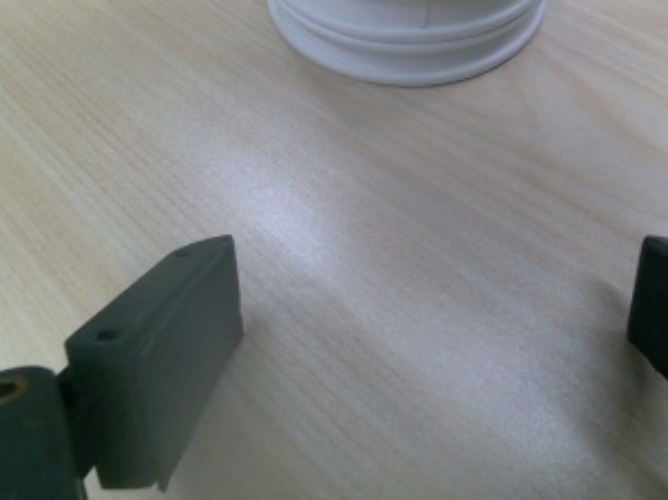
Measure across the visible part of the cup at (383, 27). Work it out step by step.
Physical span ≈ 7.5 cm
Opposite edges: (277, 27), (536, 27)
Apparent span = 536 - 277 = 259 px
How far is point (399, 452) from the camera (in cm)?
9.1
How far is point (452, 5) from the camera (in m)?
0.11
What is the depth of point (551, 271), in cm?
10.9
